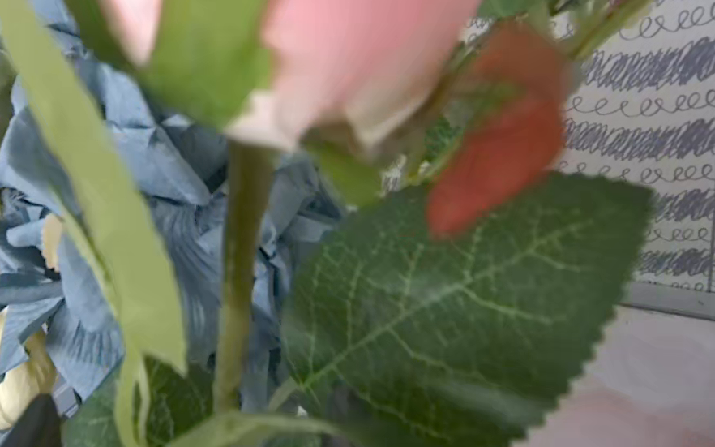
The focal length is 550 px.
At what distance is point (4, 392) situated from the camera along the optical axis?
7.45 inches

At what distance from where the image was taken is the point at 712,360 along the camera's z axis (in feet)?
1.552

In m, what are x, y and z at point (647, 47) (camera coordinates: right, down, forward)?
(0.169, -0.105, 0.391)

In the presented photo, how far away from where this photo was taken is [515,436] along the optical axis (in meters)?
0.093

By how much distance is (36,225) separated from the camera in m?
0.152

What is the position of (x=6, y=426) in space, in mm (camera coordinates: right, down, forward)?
(-131, 74, 193)

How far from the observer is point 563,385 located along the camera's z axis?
90 millimetres

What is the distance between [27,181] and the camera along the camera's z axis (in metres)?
0.120

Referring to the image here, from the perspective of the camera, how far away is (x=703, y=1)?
0.364 m

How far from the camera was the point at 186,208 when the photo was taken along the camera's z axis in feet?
0.458

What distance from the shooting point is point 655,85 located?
0.408 meters
